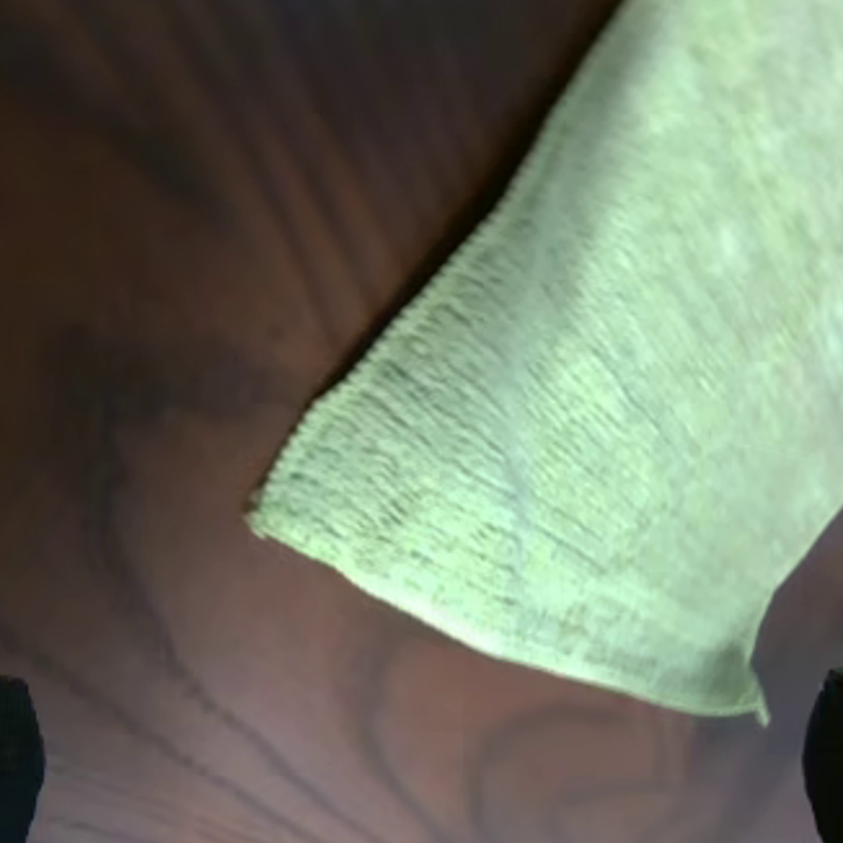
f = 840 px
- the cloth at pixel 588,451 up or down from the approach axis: Down.
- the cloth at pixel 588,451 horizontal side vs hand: Right.
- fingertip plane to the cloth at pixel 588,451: 0.137 m.
